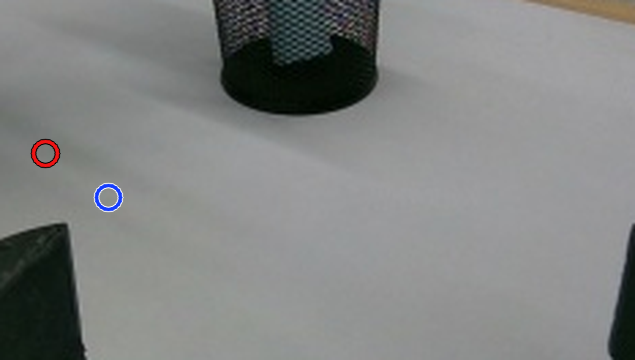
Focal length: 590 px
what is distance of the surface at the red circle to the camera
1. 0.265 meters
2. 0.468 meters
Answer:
1
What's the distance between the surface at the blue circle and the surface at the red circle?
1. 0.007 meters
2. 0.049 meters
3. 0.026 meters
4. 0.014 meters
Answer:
2
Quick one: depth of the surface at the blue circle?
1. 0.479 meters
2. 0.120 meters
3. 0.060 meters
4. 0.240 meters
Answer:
4
